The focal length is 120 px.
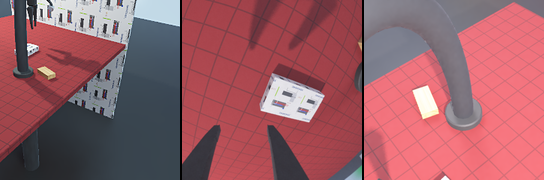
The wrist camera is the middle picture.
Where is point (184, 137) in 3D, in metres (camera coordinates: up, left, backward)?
(-0.140, 0.243, -0.252)

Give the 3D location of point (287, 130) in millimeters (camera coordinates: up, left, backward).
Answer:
(-103, -43, -295)

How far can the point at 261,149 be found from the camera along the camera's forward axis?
1.023 feet

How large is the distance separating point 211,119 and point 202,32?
0.624 ft

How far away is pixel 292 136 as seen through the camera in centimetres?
31.0

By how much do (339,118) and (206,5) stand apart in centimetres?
43.8

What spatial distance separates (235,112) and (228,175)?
320 millimetres

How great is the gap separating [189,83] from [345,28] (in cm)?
37.2

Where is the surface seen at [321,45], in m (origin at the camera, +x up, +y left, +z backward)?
(0.091, -0.107, -0.224)

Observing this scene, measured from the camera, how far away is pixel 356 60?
0.256 meters

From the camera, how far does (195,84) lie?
0.204 meters

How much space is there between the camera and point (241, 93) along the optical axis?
231 mm

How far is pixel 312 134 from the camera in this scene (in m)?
0.322

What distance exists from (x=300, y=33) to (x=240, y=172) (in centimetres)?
46.3

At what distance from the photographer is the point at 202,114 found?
234 millimetres

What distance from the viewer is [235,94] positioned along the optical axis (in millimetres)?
230

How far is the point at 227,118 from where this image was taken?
24.9cm

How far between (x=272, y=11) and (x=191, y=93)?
234 mm
